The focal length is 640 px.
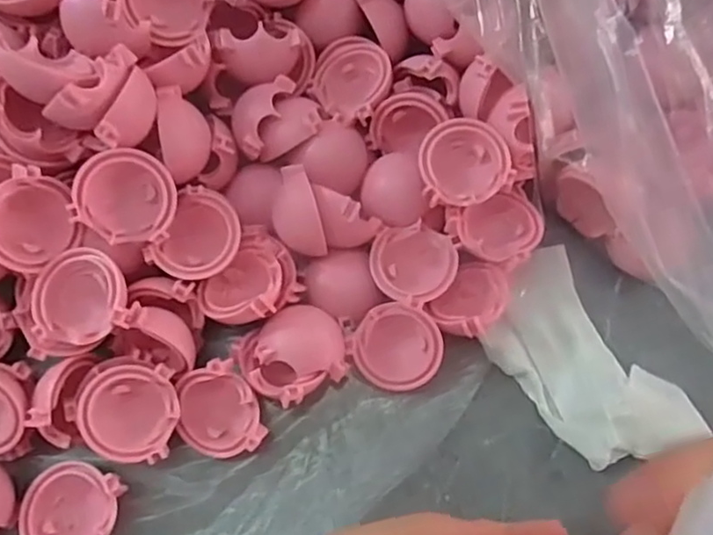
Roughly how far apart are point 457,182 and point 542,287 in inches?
1.93

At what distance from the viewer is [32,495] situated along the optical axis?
0.655 feet

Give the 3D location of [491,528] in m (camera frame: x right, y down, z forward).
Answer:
(0.031, 0.059, 0.144)

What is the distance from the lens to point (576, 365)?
22.2 cm

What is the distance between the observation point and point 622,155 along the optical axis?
19.5 centimetres

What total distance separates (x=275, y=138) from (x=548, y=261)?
0.11 meters

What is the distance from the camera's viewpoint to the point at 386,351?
21.8 cm

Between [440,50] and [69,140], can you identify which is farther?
[440,50]

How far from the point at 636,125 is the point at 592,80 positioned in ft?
0.06

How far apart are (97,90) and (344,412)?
5.12 inches

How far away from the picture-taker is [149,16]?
0.22 m

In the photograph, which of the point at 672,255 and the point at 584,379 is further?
the point at 584,379

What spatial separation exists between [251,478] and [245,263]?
7.2 cm

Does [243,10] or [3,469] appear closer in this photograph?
[3,469]

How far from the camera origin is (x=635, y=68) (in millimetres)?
183

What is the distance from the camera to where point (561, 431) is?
0.711ft

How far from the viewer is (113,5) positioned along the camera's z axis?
7.84 inches

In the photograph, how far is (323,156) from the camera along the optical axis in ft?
0.75

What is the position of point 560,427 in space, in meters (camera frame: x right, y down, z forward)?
(0.069, 0.054, 0.217)

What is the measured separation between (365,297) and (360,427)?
0.147 feet

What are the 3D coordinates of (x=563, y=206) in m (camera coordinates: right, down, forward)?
(0.076, -0.022, 0.235)
